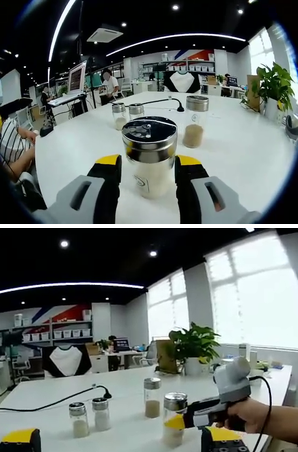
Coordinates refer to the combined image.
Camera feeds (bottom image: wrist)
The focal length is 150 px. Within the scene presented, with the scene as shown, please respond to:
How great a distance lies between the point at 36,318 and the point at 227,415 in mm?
5828

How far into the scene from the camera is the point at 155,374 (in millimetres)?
1096

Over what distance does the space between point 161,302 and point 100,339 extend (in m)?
2.491

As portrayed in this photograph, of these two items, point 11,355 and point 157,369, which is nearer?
point 157,369

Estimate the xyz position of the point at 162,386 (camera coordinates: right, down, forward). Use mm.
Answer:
(74, 244, 786)

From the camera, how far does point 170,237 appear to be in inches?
94.77

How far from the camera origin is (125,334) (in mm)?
5815

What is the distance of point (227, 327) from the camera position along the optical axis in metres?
2.461

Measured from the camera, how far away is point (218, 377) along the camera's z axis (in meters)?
0.250

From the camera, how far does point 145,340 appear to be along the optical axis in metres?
4.843

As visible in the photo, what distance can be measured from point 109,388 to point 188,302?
2837 millimetres

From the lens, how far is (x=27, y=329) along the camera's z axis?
399.2 cm

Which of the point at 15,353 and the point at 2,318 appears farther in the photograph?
the point at 2,318

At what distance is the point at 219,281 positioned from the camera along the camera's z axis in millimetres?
2482

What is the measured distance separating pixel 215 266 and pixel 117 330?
4.199m

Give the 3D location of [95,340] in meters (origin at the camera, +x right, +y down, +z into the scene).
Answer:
(-1.838, -0.001, 5.026)
